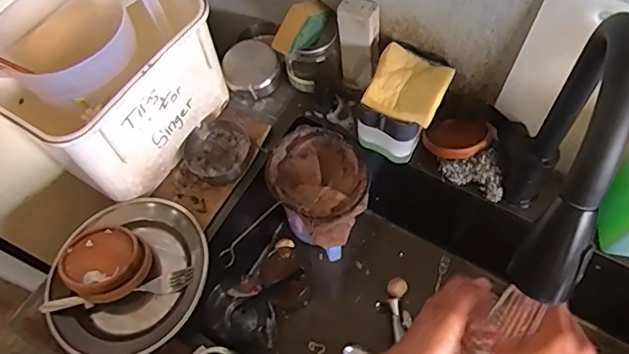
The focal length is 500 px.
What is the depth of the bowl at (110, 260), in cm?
65.7
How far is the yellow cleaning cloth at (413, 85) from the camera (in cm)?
68.4
